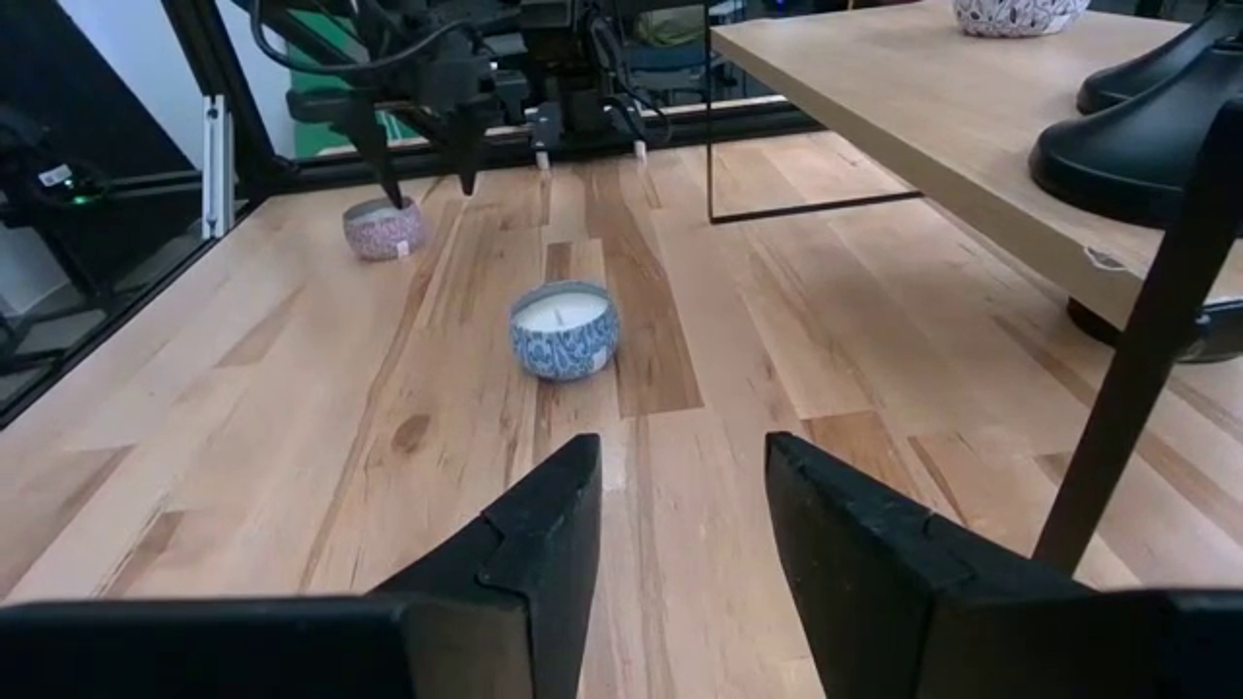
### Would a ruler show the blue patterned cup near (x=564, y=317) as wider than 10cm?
no

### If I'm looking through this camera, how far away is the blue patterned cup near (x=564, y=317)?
The blue patterned cup near (x=564, y=317) sits about 35.7cm away.

